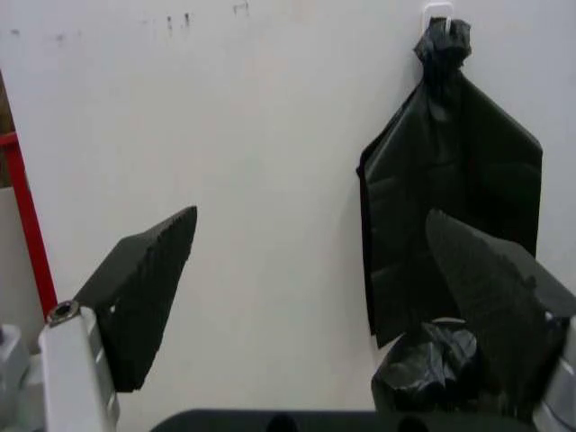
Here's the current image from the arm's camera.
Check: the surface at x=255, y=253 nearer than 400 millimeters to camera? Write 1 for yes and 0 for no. 0
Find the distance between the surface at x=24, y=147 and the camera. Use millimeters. Roughly 532 millimeters.
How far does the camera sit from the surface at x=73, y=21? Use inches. Roughly 19.7 inches.
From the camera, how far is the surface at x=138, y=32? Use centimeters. Roughly 50.5 centimeters.
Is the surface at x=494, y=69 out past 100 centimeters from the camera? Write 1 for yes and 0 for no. 0
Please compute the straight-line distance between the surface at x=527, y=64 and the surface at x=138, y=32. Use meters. Roughly 0.692 meters.
